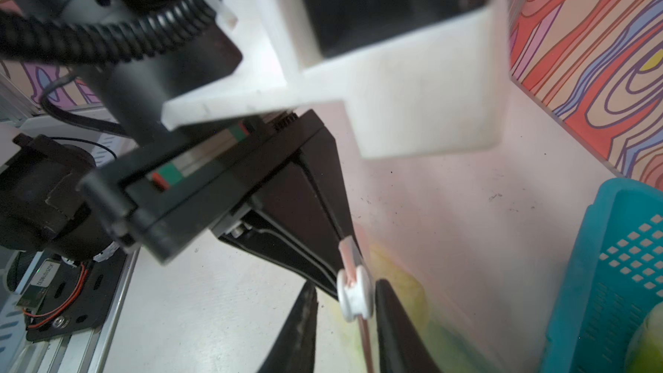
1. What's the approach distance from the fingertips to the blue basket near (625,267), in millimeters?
Moving straight along its axis, the tool tip reaches the level of the blue basket near (625,267) after 140 mm.
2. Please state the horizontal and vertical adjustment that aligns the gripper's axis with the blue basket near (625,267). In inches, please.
The alignment correction needed for the blue basket near (625,267) in the gripper frame is 13 in right and 6 in down.
